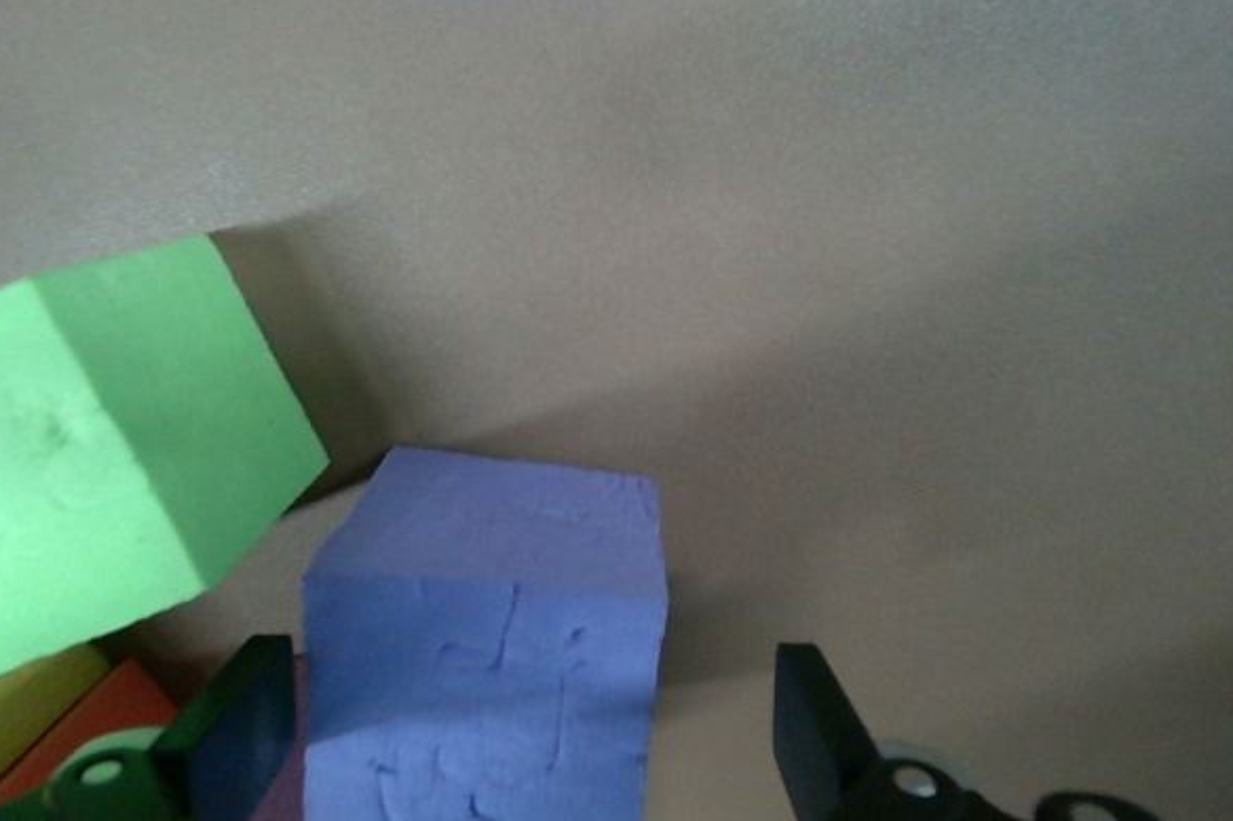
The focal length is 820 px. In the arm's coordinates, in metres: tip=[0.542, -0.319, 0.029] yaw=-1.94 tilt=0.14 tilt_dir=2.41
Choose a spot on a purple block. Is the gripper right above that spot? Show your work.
Purple block: at (486, 684)
Spot straight below the gripper: (535, 683)
Offset right in the image ≈ -0.005 m
Offset up in the image ≈ 0.015 m
Image right, in the arm's axes = (cos(yaw), sin(yaw)) = (cos(-1.94), sin(-1.94)) = (-0.361, -0.933)
Image up, in the arm's axes = (-sin(yaw), cos(yaw)) = (0.933, -0.361)
Move = offset right * image right + offset up * image up = -0.005 * (-0.361, -0.933) + 0.015 * (0.933, -0.361) = (0.016, -0.001) m
Goal = tip + move = (0.542, -0.319) + (0.016, -0.001) = (0.558, -0.320) m
Length of the move = sqrt(0.016^2 + (-0.001)^2) = 0.016 m
Lined up (within 0.02 m)? 0.016 < 0.02, so yes
